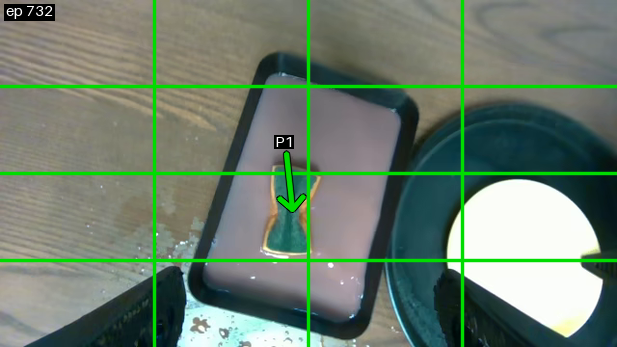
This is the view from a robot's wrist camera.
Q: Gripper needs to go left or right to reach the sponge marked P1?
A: left
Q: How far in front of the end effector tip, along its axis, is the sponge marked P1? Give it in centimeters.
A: 21.4
